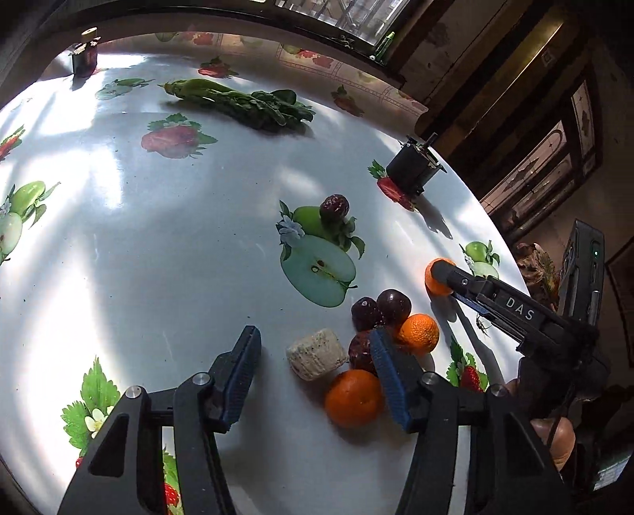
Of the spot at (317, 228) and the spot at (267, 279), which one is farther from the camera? the spot at (317, 228)
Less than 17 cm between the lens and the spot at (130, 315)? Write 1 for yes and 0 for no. 1
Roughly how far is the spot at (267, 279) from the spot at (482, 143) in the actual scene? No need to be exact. approximately 137 cm
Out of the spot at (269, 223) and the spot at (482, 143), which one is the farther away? the spot at (482, 143)
